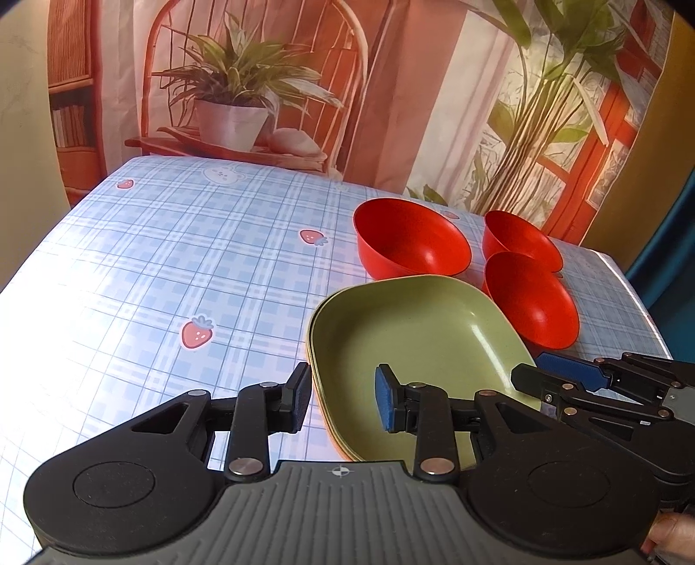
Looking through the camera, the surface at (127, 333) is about 200 mm away.
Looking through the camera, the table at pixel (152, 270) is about 244 mm away.
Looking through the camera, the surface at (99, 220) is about 273 mm away.
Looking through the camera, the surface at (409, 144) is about 460 mm away.
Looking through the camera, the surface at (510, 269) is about 280 mm away.
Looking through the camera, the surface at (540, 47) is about 298 mm away.
